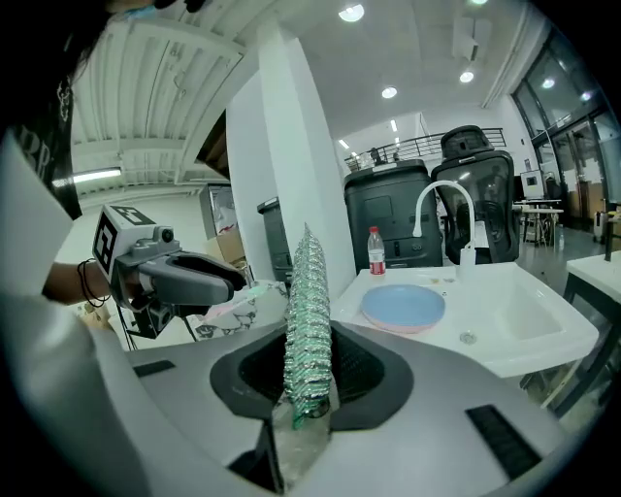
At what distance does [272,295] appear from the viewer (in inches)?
26.58

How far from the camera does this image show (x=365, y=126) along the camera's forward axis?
4442 mm

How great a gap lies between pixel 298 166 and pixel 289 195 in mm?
126

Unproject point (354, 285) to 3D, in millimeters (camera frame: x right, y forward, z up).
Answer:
(168, 572, -147)

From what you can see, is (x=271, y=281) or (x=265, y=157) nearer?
(x=271, y=281)

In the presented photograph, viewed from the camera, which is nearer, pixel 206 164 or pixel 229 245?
pixel 229 245

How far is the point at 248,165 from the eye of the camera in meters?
1.277

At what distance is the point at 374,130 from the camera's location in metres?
4.617

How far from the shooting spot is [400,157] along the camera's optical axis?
452.1 centimetres

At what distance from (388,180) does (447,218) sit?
62.9 cm

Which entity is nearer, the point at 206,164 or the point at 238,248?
the point at 238,248

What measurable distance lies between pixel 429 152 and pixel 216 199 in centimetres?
663.5

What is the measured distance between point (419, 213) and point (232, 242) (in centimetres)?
143.5

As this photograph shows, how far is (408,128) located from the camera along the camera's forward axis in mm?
4126

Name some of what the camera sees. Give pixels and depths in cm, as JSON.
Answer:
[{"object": "green scrubber", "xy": [308, 312], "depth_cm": 6.7}]

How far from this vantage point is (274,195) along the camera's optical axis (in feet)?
4.725

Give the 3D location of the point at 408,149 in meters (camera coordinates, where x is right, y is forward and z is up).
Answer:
(3.615, 4.301, 3.774)

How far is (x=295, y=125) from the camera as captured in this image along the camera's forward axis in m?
0.496
